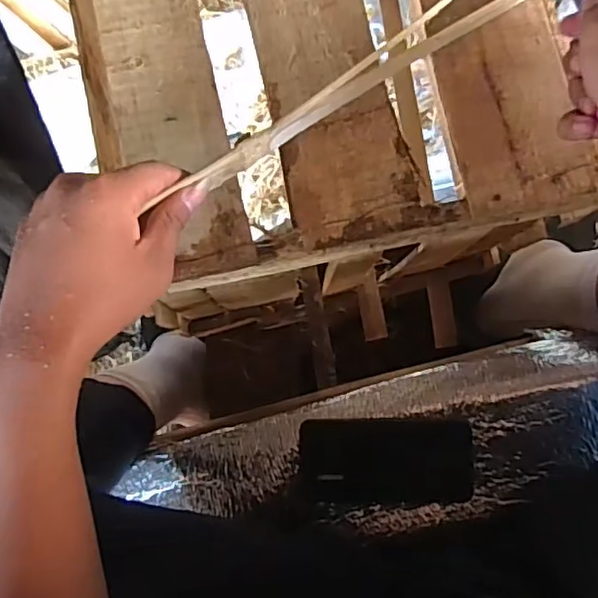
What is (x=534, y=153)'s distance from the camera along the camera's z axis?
408 millimetres

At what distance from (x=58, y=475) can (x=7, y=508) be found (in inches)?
1.09

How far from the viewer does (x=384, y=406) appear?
0.576m

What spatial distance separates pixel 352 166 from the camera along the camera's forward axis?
0.421 meters

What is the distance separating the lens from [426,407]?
569mm

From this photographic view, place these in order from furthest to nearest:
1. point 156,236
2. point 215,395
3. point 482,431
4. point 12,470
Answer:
point 215,395 → point 482,431 → point 156,236 → point 12,470

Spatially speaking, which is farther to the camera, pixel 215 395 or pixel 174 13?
pixel 215 395

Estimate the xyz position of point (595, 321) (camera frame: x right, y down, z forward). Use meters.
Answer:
(0.273, 0.021, 0.557)

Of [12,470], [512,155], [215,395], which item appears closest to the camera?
[12,470]

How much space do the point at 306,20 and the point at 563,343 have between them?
367 millimetres

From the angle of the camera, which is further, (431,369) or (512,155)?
(431,369)

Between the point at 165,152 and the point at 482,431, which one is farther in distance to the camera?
the point at 482,431

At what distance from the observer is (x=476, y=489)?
561mm

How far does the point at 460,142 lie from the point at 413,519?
349 mm

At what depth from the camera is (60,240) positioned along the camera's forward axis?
30.9 cm

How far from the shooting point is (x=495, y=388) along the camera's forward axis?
0.555m

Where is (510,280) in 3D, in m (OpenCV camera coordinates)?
(0.231, -0.020, 0.660)

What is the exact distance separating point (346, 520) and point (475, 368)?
18.8cm

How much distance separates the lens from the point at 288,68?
43.8 cm

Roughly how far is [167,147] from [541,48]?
0.885 ft

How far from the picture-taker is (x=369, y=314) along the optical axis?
694 millimetres

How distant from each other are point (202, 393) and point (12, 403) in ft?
1.472

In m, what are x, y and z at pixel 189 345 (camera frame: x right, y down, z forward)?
(-0.134, 0.057, 0.741)
